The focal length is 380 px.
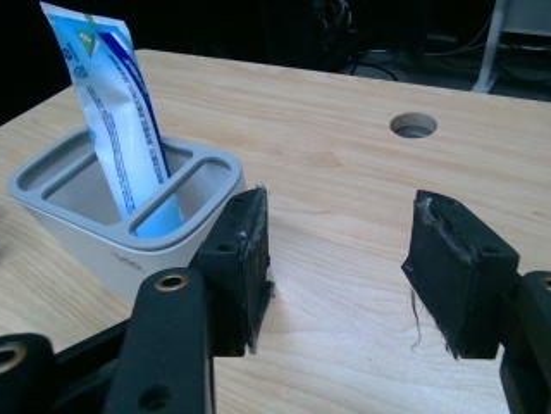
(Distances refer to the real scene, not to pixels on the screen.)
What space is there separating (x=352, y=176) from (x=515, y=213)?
0.143 metres

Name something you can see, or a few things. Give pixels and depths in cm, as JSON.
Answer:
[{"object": "toothpaste tube", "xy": [119, 121], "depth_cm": 22.9}, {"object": "holder", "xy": [130, 218], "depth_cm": 19.8}]

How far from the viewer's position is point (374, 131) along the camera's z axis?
396 mm

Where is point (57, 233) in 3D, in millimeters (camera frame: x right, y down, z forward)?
(-133, 16, 243)

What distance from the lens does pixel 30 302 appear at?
0.326 metres

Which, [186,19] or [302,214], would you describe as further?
[186,19]

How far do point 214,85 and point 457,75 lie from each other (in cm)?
149.3

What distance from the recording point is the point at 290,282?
0.286m

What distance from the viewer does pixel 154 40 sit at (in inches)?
52.89

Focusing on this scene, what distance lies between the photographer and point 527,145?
0.337 m

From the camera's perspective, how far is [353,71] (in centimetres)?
182.3

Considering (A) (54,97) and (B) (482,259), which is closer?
(B) (482,259)

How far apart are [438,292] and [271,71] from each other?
507 mm

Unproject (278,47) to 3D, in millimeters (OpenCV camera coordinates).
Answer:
(15, -671, 1578)

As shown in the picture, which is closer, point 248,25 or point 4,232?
point 4,232

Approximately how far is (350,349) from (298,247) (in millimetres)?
94

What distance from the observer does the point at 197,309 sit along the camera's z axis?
0.064 m

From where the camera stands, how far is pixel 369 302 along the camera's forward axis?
0.853 feet
